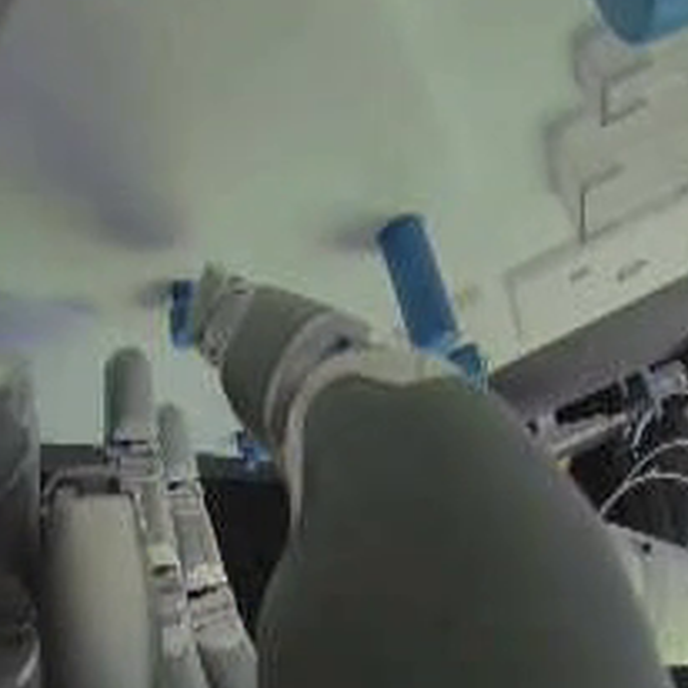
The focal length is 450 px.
Operator: Which is at less depth: the spot at pixel 369,155 or the spot at pixel 492,252?
Robot: The spot at pixel 369,155.
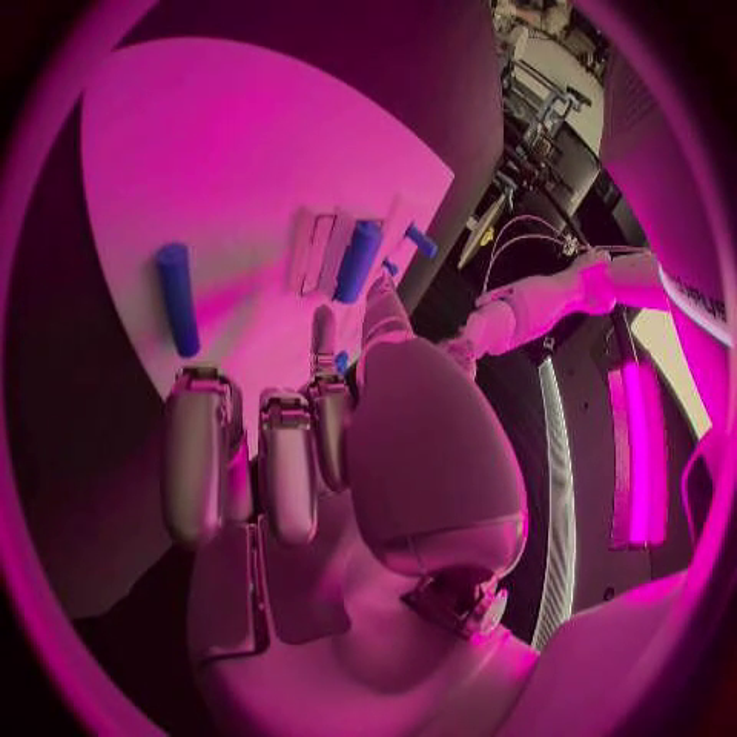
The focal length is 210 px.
Operator: Which is at less depth: the spot at pixel 254,244 or the spot at pixel 515,326?
Robot: The spot at pixel 254,244.
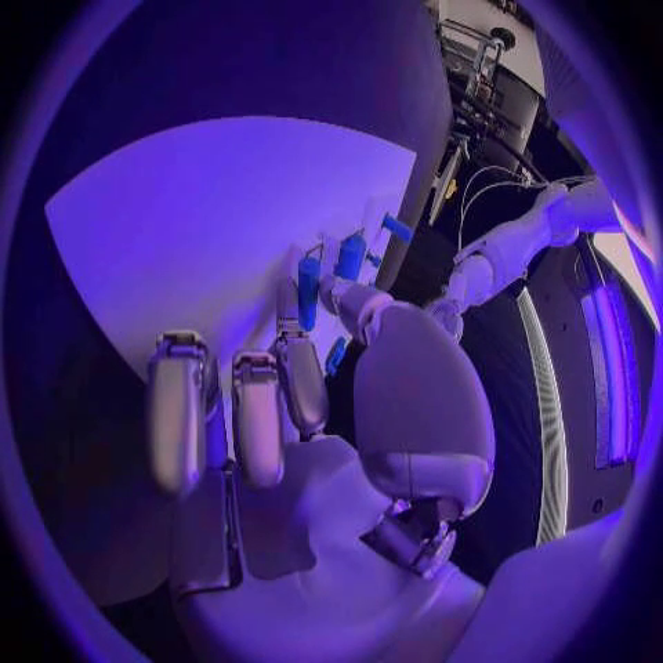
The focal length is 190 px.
Operator: Which is at less depth: the spot at pixel 287,165 or the spot at pixel 220,174?
Robot: The spot at pixel 220,174.
